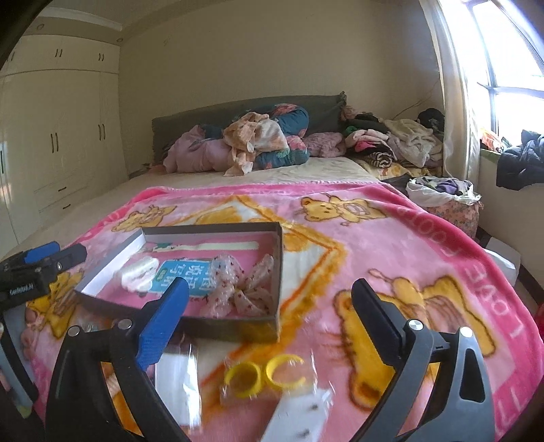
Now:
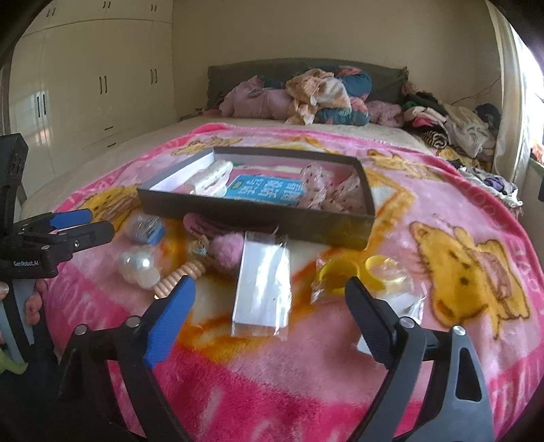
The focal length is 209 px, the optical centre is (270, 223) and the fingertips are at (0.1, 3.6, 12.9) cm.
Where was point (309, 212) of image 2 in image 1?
[210, 321]
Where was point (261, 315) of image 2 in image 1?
[176, 419]
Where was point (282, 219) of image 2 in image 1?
[188, 327]
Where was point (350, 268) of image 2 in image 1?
[255, 372]
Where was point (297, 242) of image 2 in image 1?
[208, 343]
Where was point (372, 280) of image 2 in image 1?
[272, 385]
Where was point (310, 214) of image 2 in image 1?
[210, 322]
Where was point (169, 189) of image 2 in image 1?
[102, 286]
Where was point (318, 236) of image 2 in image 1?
[226, 336]
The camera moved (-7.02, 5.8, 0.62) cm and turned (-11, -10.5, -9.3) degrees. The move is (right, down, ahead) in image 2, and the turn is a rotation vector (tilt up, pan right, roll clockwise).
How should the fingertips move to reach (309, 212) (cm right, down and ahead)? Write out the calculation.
In image 1: (210, 321)
Lens distortion: too large to triangulate
Depth by eye: about 19.0 cm
Right of the camera = (x - centre x) * depth / focal length = (309 - 270) * 19.0 / 209 = 3.5 cm
Down from the camera = (y - centre y) * depth / focal length = (212 - 223) * 19.0 / 209 = -1.0 cm
From the fingertips = (right, down, depth) - fingertips = (3.5, -1.0, 19.0) - (0.1, 3.6, 12.9) = (3.4, -4.6, 6.1) cm
If I closed now, would that point be between the fingertips? no
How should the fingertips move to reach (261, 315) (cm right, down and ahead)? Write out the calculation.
In image 1: (176, 419)
Lens distortion: too large to triangulate
Depth by eye: about 13.5 cm
Right of the camera: about -0.6 cm
Down from the camera: about 6.4 cm
From the fingertips = (right, down, depth) - fingertips = (-0.6, 6.4, 13.5) - (0.1, 3.6, 12.9) = (-0.7, 2.8, 0.6) cm
If I closed now, would that point be between the fingertips? no
